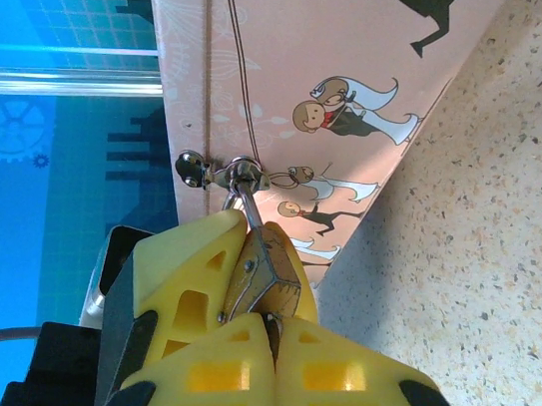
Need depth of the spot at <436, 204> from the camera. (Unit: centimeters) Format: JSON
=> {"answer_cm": 19.1}
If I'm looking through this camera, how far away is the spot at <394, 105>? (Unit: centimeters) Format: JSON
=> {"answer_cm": 12.2}
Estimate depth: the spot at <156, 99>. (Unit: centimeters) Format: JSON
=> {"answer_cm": 85.9}
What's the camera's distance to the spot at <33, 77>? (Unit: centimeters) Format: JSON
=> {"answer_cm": 79.7}
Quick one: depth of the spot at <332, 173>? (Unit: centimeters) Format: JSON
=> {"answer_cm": 15.3}
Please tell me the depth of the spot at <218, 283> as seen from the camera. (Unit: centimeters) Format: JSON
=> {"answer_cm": 10.8}
